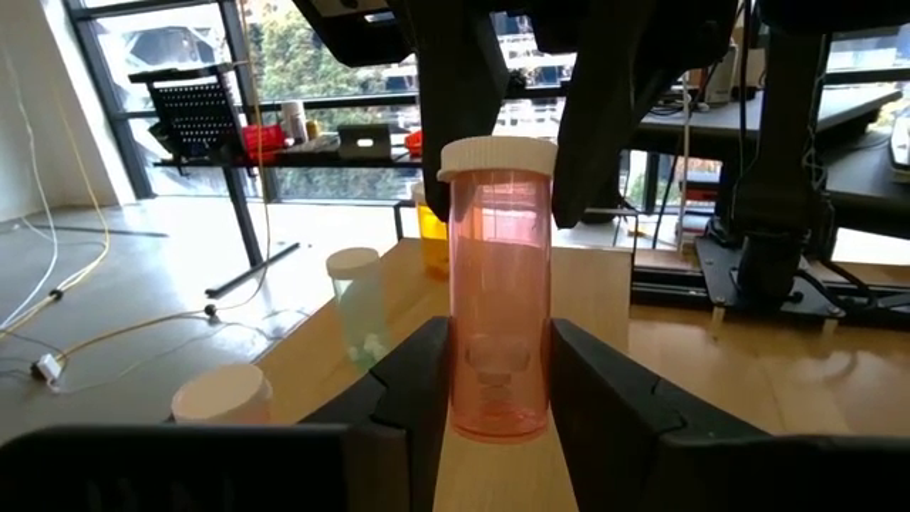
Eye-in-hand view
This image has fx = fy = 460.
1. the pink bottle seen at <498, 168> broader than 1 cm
yes
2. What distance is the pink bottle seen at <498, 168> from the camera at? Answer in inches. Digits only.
4
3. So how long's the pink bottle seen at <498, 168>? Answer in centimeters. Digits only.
7
